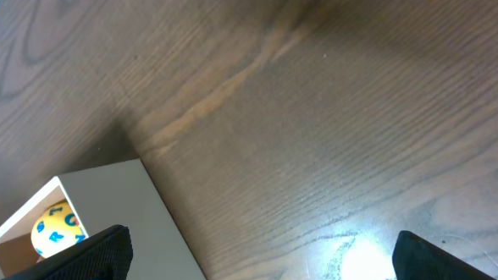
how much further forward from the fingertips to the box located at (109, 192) 164 mm in the pointing direction.
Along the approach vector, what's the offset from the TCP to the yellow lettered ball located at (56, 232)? 151 mm in the pointing direction.
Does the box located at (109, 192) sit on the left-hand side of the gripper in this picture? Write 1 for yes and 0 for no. 1
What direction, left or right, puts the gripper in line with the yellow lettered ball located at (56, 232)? Hmm, left.
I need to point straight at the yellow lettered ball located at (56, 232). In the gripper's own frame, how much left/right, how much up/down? You'd move 213 mm to the left and 126 mm down.
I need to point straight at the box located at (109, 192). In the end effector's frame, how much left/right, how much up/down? To center the box located at (109, 192) on the tool axis, the gripper moves 154 mm to the left and 85 mm down.
